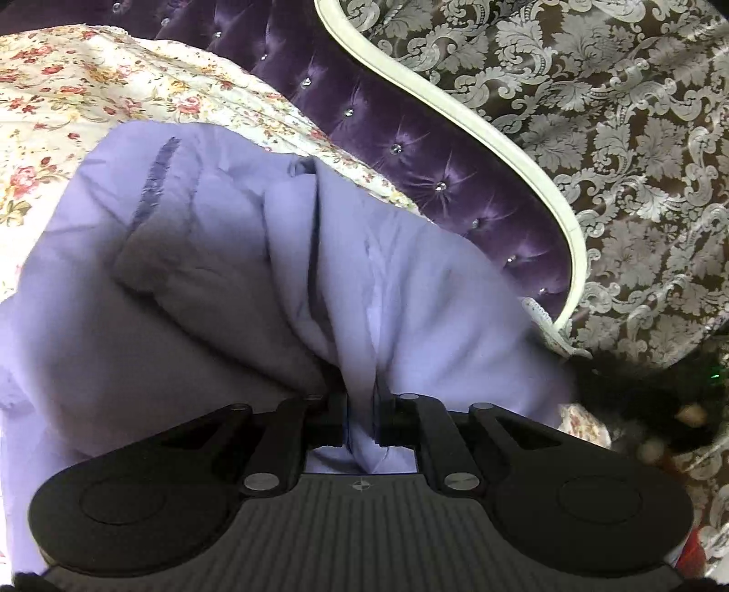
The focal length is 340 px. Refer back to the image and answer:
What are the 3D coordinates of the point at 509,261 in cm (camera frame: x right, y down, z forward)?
(26.5, -7.6, 55.9)

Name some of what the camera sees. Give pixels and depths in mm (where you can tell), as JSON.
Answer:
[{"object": "tufted purple headboard", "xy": [410, 155], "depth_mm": 493}, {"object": "floral bedspread", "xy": [69, 91]}]

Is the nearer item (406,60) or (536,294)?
(406,60)

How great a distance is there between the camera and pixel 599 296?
589 millimetres

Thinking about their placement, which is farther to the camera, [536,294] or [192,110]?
[536,294]

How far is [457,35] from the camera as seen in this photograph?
1.332 ft

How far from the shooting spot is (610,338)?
625 millimetres

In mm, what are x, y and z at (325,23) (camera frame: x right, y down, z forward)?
(-57, -465, 416)

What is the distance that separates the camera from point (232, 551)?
4.2cm

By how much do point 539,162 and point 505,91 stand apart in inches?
5.64

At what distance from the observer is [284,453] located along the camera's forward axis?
69 mm

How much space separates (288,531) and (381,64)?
0.590 m

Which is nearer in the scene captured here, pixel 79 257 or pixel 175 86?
pixel 79 257

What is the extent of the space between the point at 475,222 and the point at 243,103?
0.400m

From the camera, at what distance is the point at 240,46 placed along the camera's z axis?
0.409 m

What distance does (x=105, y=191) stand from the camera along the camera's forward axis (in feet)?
0.351

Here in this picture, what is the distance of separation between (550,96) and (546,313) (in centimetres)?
41.0

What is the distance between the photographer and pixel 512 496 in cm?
5.5
